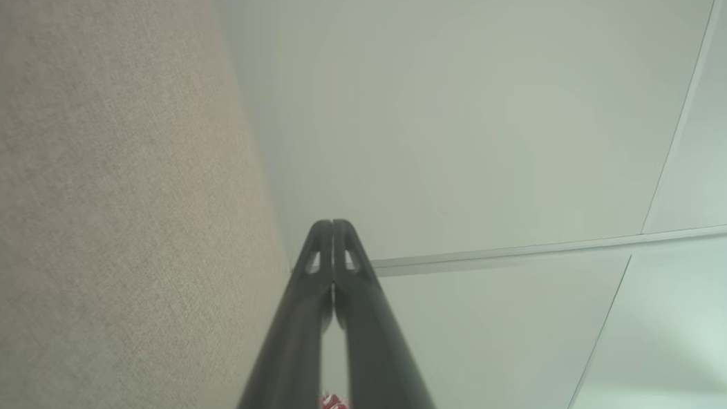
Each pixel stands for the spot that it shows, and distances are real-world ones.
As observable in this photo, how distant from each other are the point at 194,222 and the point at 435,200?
0.64m

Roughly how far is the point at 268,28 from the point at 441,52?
0.34 m

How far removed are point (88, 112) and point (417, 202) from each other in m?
0.72

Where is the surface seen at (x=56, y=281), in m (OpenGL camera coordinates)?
(-0.134, -0.034, -0.138)

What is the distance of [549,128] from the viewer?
0.71 meters

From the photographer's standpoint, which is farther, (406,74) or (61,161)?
(406,74)

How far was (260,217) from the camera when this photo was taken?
39.6 cm

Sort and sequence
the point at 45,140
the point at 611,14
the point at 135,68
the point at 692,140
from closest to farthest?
the point at 45,140, the point at 135,68, the point at 611,14, the point at 692,140

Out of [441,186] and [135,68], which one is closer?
[135,68]

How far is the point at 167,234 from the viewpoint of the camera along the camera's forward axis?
0.21 m

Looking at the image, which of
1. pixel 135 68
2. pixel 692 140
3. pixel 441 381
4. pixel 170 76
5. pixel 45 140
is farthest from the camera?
pixel 441 381

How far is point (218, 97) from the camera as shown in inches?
11.97

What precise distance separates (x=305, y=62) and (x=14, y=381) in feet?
2.12

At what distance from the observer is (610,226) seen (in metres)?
0.82

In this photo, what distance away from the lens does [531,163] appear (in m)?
0.76

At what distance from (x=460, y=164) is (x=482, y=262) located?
0.29 m

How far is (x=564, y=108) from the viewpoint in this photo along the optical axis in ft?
2.25

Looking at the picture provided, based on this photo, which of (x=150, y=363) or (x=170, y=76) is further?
(x=170, y=76)

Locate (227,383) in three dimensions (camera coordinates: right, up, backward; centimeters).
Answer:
(-11.5, -15.2, -28.8)

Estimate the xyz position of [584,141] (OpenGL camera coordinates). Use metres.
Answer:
(0.450, 0.129, -0.719)

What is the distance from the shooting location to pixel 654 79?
64.1 cm

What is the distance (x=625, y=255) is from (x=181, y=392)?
0.98 meters

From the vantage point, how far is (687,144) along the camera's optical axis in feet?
2.30
